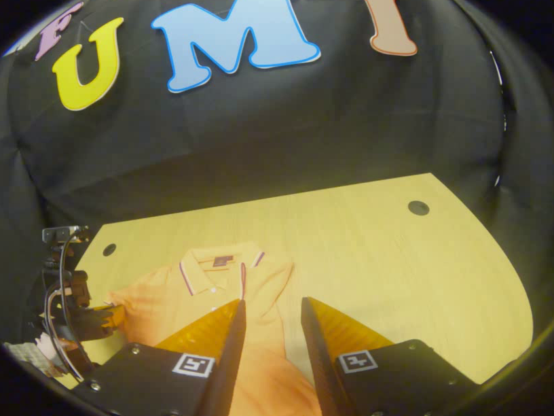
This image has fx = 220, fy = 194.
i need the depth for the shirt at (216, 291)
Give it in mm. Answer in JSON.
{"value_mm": 352}
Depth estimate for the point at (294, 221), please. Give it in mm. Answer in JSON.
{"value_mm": 495}
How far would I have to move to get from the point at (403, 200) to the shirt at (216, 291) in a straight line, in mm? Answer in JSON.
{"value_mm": 484}
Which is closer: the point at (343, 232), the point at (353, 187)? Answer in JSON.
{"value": "point at (343, 232)"}
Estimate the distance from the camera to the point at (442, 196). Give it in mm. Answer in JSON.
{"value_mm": 455}
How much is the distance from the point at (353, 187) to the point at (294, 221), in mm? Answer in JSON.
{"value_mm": 207}
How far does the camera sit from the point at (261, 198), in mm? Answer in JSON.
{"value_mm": 598}
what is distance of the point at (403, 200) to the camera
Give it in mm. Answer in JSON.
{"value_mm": 481}
